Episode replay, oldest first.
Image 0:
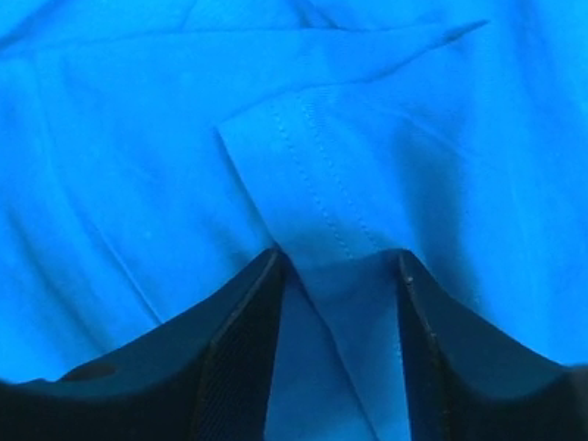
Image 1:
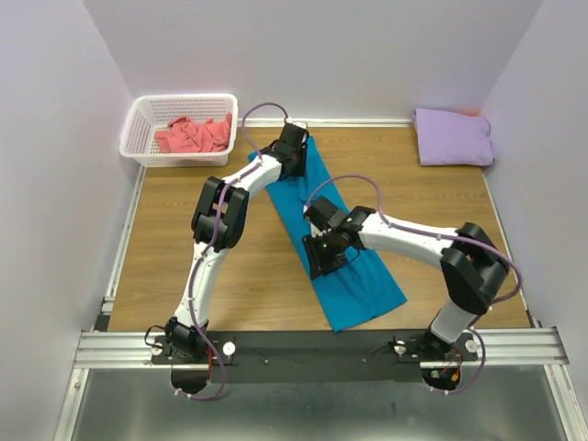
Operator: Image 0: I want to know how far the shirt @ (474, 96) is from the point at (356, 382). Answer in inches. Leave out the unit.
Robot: 3.2
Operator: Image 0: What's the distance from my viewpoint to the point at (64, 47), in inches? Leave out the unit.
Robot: 5.8
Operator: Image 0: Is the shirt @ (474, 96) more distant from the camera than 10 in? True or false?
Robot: false
